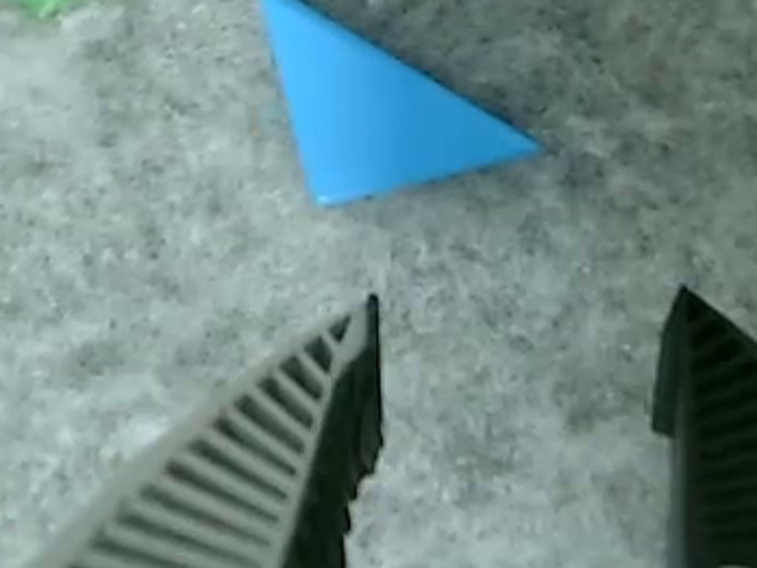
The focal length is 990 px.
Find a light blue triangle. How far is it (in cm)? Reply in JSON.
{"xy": [377, 127], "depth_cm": 14.2}
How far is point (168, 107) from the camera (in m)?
0.15
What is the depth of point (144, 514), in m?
0.09
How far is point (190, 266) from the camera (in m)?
0.15
